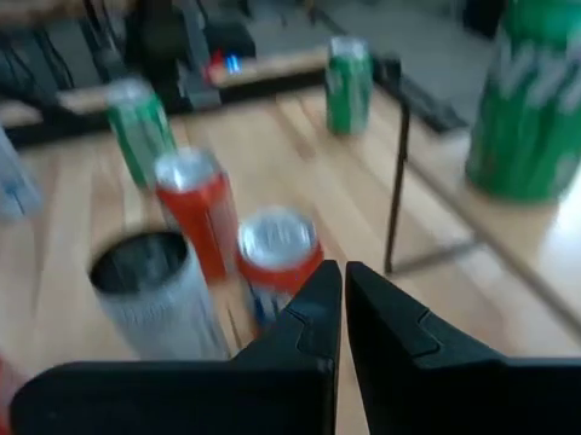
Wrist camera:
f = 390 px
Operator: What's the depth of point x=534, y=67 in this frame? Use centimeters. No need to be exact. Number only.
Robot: 19
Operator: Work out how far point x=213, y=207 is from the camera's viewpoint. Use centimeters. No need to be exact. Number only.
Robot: 34
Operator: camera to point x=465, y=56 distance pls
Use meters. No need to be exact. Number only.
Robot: 2.92
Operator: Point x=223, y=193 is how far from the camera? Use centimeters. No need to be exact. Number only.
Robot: 35
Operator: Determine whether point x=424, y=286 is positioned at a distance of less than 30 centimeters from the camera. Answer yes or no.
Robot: no
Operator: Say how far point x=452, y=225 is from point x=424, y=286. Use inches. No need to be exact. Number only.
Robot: 4
